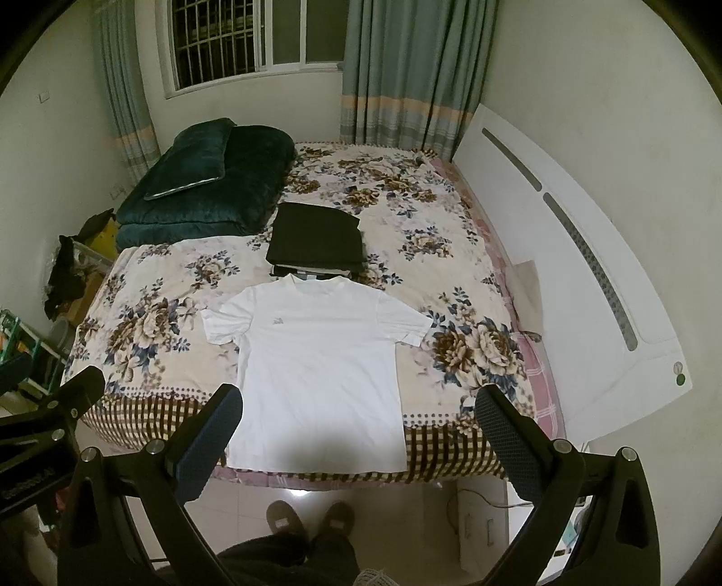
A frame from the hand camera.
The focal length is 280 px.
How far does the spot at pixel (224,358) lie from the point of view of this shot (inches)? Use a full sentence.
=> From where the picture was taken, the spot at pixel (224,358) is about 20.9 inches away.
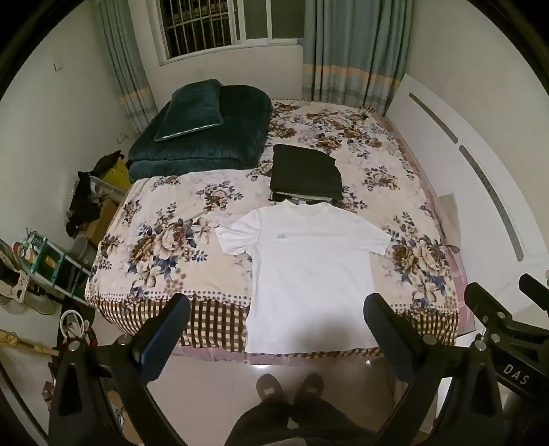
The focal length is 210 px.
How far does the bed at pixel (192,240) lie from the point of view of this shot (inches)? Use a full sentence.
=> From where the picture was taken, the bed at pixel (192,240) is about 24.2 inches away.
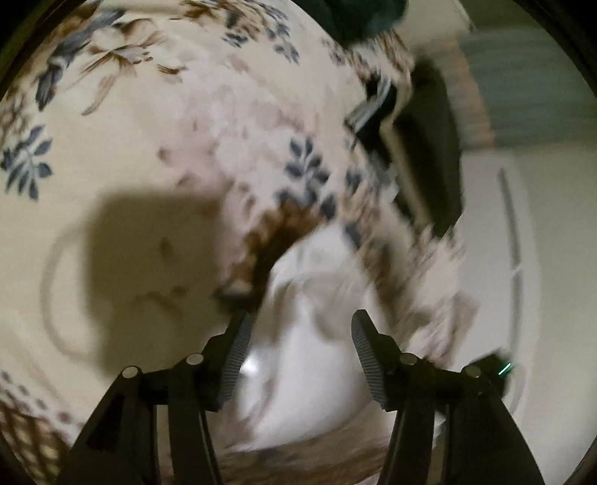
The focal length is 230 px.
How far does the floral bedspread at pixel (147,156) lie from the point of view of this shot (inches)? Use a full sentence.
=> From where the picture was taken, the floral bedspread at pixel (147,156) is about 5.4 inches away.
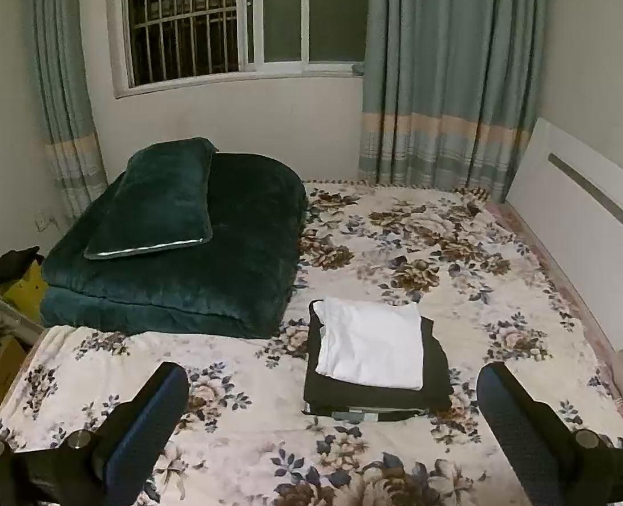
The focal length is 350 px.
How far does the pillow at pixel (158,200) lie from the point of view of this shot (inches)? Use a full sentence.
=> From where the picture was taken, the pillow at pixel (158,200) is about 37.5 inches away.
